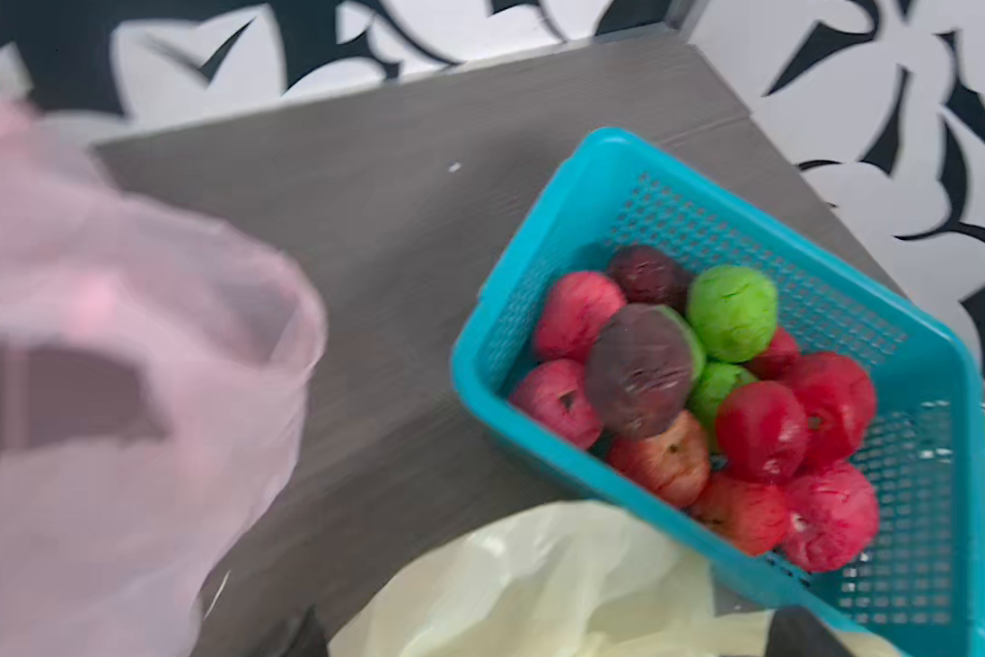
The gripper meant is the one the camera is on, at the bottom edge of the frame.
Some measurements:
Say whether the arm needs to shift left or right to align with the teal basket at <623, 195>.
right

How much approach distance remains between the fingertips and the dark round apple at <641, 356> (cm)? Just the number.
25.3

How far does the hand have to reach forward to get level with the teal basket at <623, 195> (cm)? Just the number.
42.6

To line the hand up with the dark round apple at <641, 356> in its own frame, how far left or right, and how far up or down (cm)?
6.8 to the right / 10.2 down

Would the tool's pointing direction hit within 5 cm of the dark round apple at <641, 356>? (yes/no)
No.

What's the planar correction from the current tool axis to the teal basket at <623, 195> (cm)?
7.9 to the right / 6.1 down

